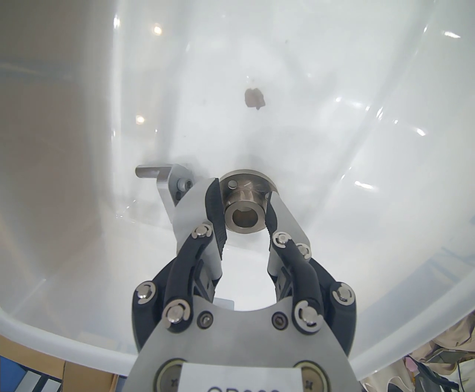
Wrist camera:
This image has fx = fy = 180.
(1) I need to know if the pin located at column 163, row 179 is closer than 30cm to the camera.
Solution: yes
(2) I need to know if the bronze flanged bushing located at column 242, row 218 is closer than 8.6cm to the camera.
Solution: no
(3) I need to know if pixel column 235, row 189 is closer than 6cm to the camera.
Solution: no
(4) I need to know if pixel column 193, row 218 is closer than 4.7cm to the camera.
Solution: no
